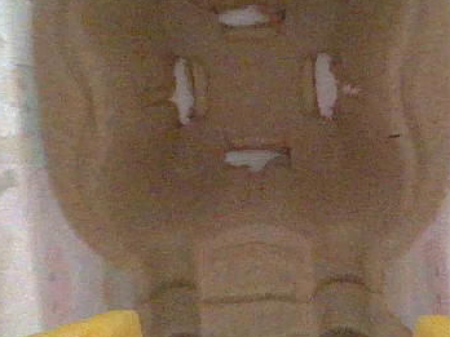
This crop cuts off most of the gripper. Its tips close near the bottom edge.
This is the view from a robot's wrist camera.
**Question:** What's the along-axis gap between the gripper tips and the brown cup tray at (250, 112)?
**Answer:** approximately 0.093 m

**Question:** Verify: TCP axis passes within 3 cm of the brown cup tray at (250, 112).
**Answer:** yep

